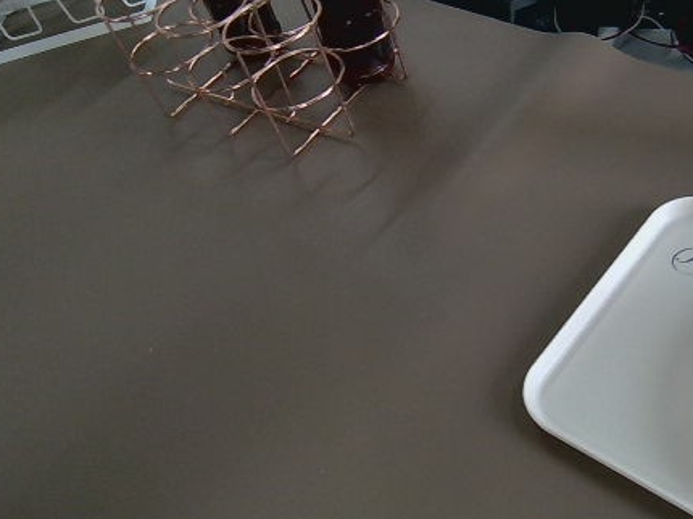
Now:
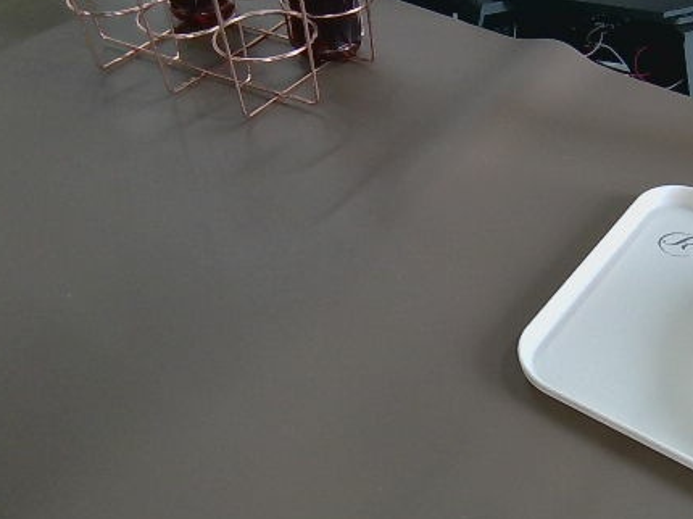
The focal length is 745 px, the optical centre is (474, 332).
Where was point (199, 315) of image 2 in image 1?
[251, 364]
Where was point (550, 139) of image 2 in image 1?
[573, 150]
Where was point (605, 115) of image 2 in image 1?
[630, 115]
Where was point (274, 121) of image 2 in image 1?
[317, 156]
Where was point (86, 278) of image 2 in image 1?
[161, 333]
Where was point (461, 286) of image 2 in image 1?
[479, 321]
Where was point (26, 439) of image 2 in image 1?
[119, 487]
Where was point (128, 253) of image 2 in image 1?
[194, 307]
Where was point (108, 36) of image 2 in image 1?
[174, 81]
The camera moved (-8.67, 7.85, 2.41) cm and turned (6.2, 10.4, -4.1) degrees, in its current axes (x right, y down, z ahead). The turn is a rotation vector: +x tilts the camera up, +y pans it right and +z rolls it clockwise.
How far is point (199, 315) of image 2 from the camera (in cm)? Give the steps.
Match in image 1: (251, 364)
Lens distortion: small
Without the rotation = (251, 364) rotated by (-6.2, -10.4, 4.1) degrees = (85, 429)
Parallax in x = 85 - 199 = -114 px
Pixels from centre = 85 - 474 = -389 px
Depth = (focal length * move right - pixels from centre * move ahead) / parallax = (745 * (-8.67) - (-389) * 2.41) / (-114) = (-6459.15 - (-937.49)) / (-114) = -5521.66 / (-114) = 48.4 cm
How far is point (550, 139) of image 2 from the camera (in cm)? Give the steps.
Match in image 1: (573, 150)
Lens distortion: small
Without the rotation = (573, 150) rotated by (-6.2, -10.4, 4.1) degrees = (446, 237)
Parallax in x = 446 - 550 = -104 px
Pixels from centre = 446 - 474 = -28 px
Depth = (focal length * move right - pixels from centre * move ahead) / parallax = (745 * (-8.67) - (-28) * 2.41) / (-104) = (-6459.15 - (-67.48)) / (-104) = -6391.67 / (-104) = 61.5 cm
